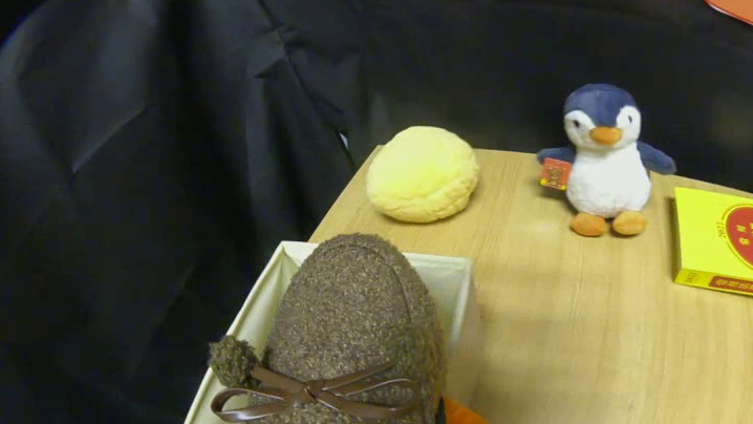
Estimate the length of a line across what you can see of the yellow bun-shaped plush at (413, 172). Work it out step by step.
Real size ≈ 15.6 cm
Edges: (371, 160), (474, 191)
Size in pixels = √((474 - 371)² + (191 - 160)²) = 108 px
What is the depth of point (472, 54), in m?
0.562
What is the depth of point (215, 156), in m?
0.743
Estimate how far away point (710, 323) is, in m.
0.325
